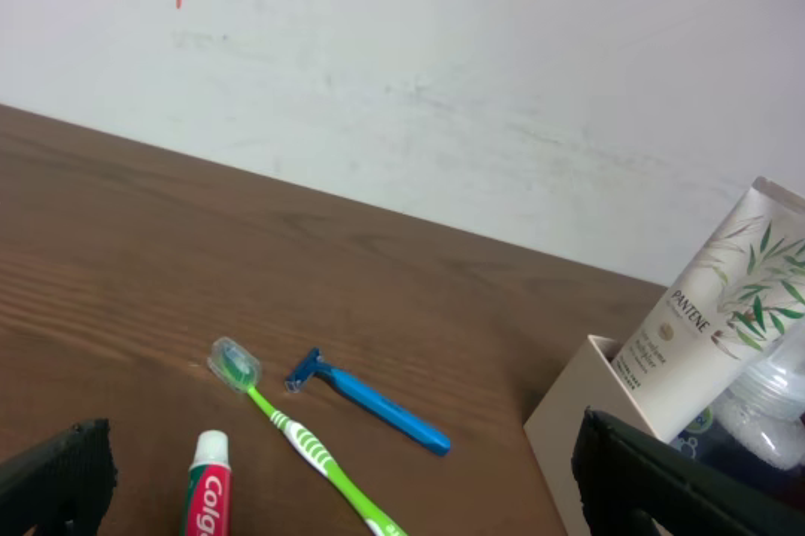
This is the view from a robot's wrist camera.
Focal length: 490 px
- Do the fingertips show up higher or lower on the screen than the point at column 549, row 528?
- The fingertips are higher in the photo.
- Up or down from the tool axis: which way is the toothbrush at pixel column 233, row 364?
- In gripper coordinates, pointing straight at the toothbrush at pixel column 233, row 364 requires the gripper to move down.
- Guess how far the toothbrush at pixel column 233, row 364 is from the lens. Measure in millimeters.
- That's 315 millimetres.
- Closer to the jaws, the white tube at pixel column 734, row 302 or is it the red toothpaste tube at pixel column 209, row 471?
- It would be the red toothpaste tube.
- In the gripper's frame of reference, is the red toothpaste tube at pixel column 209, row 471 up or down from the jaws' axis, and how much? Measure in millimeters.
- The gripper's vertical error to the red toothpaste tube at pixel column 209, row 471, expressed in its own frame, is 123 millimetres down.
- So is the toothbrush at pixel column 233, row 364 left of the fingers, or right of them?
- The toothbrush at pixel column 233, row 364? left.
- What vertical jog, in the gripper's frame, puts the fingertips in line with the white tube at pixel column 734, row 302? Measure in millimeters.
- The gripper's vertical error to the white tube at pixel column 734, row 302, expressed in its own frame, is 50 millimetres down.
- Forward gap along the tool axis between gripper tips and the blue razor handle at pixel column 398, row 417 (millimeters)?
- Estimated 172 millimetres.
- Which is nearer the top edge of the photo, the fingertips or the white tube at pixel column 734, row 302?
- The white tube at pixel column 734, row 302 is closer to the top edge than the fingertips.
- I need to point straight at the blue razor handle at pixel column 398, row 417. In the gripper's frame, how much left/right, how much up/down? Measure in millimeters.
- Aligning the claw with the blue razor handle at pixel column 398, row 417 in the gripper's own frame takes 42 millimetres to the right and 155 millimetres down.
